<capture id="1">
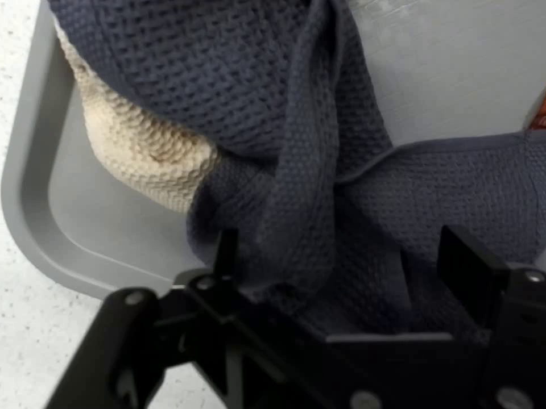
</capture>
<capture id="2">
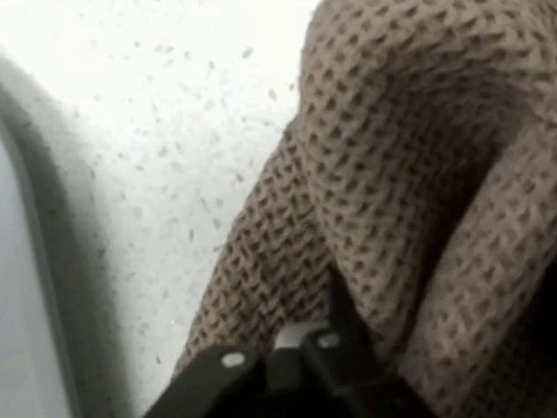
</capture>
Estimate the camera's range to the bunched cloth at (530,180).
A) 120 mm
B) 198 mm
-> A
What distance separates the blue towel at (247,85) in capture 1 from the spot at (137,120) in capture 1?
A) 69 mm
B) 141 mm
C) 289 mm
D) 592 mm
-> A
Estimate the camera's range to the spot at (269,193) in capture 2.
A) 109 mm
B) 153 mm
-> B
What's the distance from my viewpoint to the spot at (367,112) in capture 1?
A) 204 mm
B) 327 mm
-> A
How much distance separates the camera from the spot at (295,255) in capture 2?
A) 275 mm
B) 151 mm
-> B
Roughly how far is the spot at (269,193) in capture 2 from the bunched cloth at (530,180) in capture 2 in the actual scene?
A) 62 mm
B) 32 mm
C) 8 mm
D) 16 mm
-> A
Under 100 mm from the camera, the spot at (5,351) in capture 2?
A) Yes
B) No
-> B
